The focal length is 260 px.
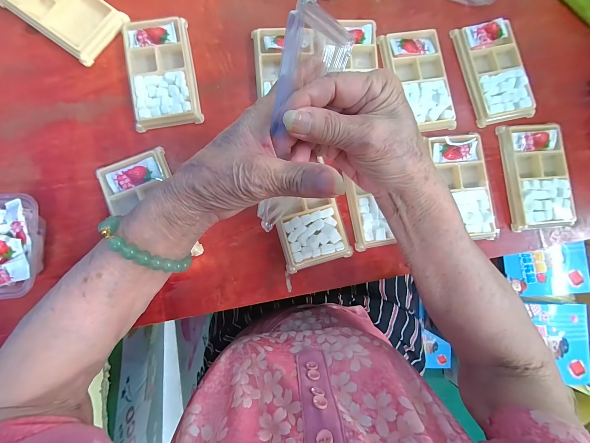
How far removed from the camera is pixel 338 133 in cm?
16.2

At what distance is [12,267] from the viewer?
0.267 metres

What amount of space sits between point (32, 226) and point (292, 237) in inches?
11.05

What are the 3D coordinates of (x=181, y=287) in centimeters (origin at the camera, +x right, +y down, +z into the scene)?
(-13.2, 7.7, 29.8)

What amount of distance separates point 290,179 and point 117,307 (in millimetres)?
159

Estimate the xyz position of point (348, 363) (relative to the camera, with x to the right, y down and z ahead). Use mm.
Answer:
(56, 149, 269)

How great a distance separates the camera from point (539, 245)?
329mm

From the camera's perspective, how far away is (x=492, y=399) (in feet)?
0.723

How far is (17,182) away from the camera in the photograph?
30.3 centimetres

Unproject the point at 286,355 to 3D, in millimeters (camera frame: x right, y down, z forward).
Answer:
(-10, 152, 290)

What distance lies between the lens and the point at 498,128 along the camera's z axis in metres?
0.339

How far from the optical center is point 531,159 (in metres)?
0.334

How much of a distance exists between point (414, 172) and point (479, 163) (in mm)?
214

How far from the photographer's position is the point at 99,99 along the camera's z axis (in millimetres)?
322

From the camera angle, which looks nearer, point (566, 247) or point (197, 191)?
point (197, 191)

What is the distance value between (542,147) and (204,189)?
0.420 meters

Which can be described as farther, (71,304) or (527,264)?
(527,264)

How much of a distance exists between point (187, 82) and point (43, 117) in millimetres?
180

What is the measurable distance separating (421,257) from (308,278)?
0.434 ft

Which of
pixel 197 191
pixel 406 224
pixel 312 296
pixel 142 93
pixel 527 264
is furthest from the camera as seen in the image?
pixel 527 264

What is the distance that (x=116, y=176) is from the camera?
29.8 centimetres

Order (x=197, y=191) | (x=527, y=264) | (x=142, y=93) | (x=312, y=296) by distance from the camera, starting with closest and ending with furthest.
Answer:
(x=197, y=191), (x=142, y=93), (x=312, y=296), (x=527, y=264)

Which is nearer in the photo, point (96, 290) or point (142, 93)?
point (96, 290)
